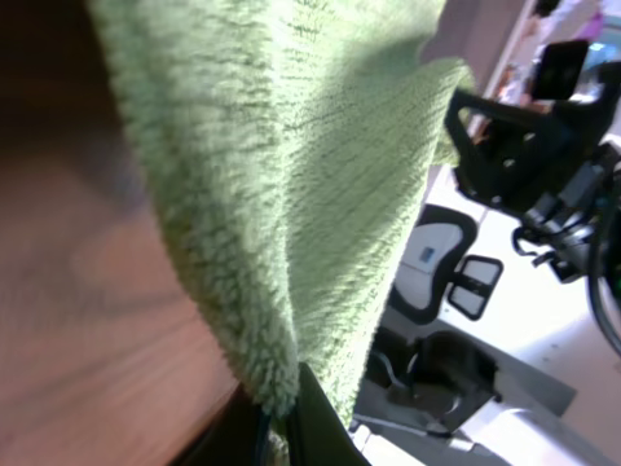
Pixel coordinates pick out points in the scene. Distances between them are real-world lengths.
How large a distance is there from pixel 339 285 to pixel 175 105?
9.2cm

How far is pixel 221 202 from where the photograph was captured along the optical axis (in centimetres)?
8.8

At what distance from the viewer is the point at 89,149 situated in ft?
0.32

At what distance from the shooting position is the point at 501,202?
29.3cm

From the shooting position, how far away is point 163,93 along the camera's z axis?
82 mm

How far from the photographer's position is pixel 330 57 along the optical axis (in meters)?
0.18

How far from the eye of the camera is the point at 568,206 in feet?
0.90

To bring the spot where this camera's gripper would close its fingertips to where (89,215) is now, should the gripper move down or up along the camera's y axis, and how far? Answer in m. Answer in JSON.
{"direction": "up", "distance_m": 0.038}

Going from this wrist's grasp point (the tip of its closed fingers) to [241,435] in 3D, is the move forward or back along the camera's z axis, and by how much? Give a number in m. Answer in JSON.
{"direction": "back", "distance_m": 0.034}

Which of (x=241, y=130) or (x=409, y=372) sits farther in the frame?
(x=409, y=372)

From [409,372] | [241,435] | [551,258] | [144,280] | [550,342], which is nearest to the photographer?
[241,435]

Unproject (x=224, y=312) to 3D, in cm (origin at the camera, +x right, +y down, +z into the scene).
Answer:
(-1.7, 1.6, 8.4)

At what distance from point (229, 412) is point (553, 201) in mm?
269

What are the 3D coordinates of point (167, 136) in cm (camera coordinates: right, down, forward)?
(-2.9, -2.0, 8.4)

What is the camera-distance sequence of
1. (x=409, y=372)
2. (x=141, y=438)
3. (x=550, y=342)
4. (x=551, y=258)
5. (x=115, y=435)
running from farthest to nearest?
1. (x=550, y=342)
2. (x=409, y=372)
3. (x=551, y=258)
4. (x=141, y=438)
5. (x=115, y=435)

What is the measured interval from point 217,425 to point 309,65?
14.0cm

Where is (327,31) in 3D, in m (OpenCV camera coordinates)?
(0.007, -0.081, 0.170)

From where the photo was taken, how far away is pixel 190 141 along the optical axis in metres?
0.09

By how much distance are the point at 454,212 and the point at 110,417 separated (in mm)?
2030

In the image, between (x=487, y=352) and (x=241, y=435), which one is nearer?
(x=241, y=435)

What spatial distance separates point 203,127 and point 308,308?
72 mm

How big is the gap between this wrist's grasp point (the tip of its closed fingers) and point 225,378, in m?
0.18

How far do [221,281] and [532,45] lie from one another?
1.41 meters

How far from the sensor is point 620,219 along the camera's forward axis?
314mm

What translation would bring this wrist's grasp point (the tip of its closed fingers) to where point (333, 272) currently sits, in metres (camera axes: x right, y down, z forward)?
(0.017, -0.019, 0.064)

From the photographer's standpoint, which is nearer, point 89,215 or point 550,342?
point 89,215

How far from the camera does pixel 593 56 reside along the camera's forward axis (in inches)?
11.72
